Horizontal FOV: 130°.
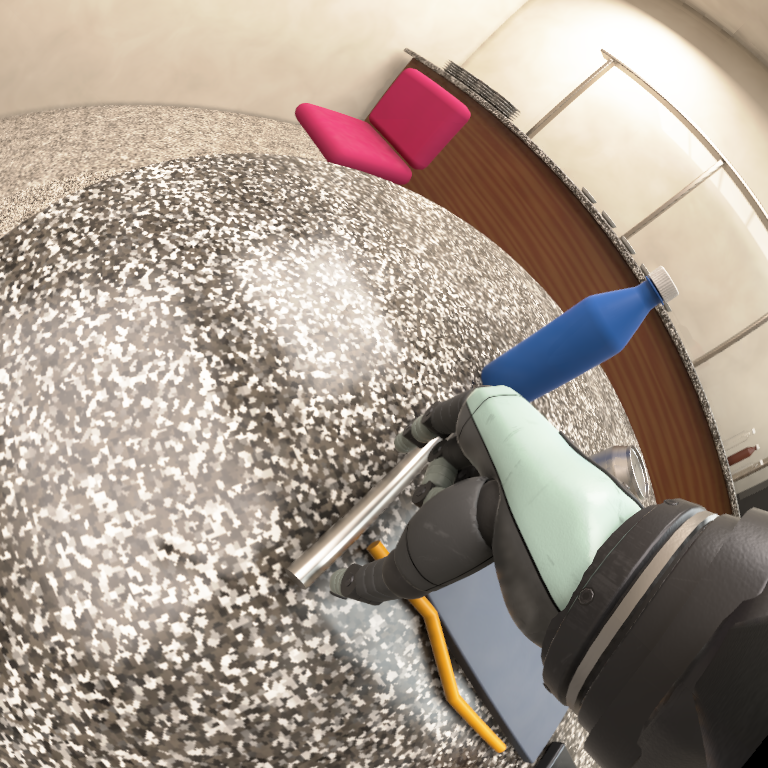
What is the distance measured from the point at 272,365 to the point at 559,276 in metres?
1.748

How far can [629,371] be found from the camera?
4.526 ft

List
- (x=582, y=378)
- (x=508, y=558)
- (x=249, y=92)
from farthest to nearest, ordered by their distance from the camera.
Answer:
(x=249, y=92) → (x=582, y=378) → (x=508, y=558)

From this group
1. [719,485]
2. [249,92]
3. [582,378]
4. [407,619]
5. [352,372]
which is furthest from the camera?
[249,92]

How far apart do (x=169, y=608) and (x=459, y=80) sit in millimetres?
2572

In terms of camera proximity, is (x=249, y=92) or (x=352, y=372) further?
(x=249, y=92)

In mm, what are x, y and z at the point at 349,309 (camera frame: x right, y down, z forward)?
(-30, -65, 287)

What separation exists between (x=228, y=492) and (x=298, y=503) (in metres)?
0.042

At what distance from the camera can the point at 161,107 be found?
1.317 metres

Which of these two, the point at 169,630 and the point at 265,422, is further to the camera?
the point at 265,422

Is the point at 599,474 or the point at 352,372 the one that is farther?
the point at 352,372

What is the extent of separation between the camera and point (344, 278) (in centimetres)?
30.2

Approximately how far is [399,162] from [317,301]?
4.317 feet

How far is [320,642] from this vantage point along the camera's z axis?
5.93 inches

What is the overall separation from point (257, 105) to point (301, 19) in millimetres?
736

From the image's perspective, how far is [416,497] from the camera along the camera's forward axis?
163 mm

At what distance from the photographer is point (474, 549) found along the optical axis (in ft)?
0.288

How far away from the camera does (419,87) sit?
3.533 feet

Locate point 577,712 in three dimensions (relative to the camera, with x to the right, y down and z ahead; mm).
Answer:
(42, 72, 39)

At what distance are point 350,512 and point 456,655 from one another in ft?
0.452

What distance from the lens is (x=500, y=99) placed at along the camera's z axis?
54.72 inches

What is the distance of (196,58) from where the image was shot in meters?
1.148

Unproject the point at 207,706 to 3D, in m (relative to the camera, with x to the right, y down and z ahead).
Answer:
(-0.090, 0.165, 0.098)
